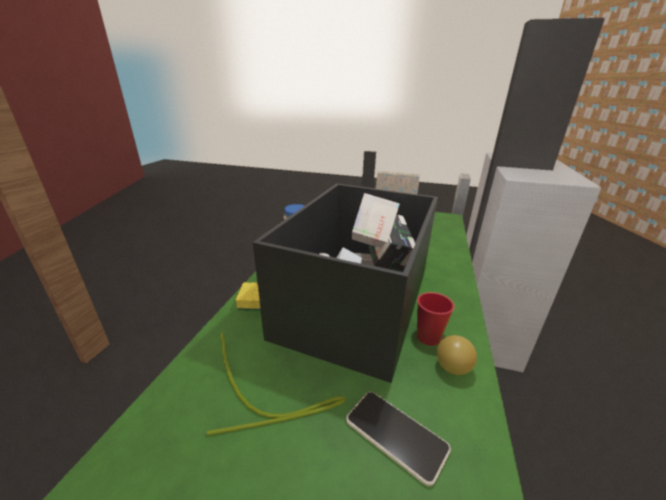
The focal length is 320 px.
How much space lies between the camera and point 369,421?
0.48m

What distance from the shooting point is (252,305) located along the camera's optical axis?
2.331ft

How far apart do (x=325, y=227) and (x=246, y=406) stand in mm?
449

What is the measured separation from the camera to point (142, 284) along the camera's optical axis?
93.85 inches

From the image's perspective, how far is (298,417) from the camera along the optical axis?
0.49 metres

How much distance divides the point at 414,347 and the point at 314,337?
20.3 cm

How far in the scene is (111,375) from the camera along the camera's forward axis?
1657 mm

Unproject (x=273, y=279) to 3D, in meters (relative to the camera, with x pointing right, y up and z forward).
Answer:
(-0.103, -0.051, 0.554)

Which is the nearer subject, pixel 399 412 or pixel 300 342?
pixel 399 412

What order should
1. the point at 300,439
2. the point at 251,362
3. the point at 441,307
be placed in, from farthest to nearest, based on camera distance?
the point at 441,307 > the point at 251,362 > the point at 300,439

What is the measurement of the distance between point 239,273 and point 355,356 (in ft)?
6.99

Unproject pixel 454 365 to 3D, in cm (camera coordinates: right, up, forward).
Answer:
(20.5, -19.5, 54.0)

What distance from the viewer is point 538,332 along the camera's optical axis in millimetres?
1583

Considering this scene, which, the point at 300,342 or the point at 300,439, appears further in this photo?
the point at 300,342

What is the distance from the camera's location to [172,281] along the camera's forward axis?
2.43 meters

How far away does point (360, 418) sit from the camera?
0.48 metres

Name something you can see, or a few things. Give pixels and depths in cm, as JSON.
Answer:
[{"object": "box", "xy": [375, 221], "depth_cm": 56.7}, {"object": "ball", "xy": [456, 355], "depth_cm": 53.8}, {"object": "cup", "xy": [430, 320], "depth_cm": 59.6}]

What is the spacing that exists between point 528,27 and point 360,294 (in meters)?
1.41
